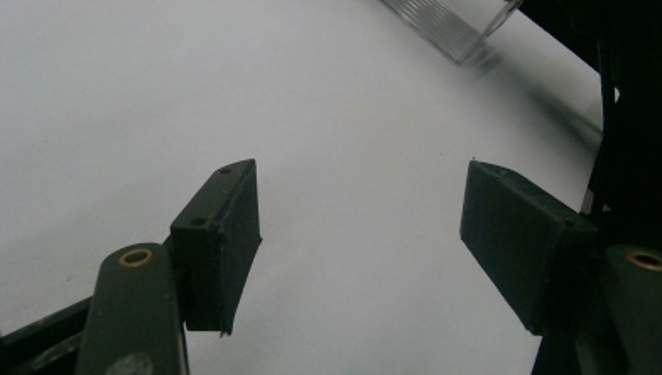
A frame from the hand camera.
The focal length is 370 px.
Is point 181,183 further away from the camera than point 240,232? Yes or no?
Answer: yes
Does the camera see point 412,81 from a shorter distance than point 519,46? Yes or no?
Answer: yes
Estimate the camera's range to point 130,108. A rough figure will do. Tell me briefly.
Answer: Point 130,108 lies at roughly 19 cm from the camera.
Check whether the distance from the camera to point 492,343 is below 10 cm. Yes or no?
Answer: no
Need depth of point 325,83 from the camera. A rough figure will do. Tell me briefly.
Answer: From where the picture was taken, point 325,83 is about 26 cm away.
